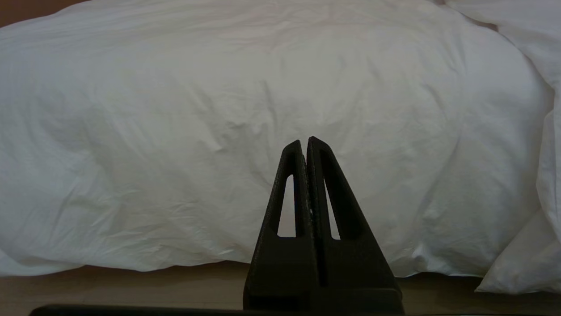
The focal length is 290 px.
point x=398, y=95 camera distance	47.8 centimetres.
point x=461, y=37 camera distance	52.1 centimetres.
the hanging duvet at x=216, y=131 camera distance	48.7 centimetres.
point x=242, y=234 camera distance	54.7 centimetres.
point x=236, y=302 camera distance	75.3 centimetres.
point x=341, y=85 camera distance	48.9 centimetres.
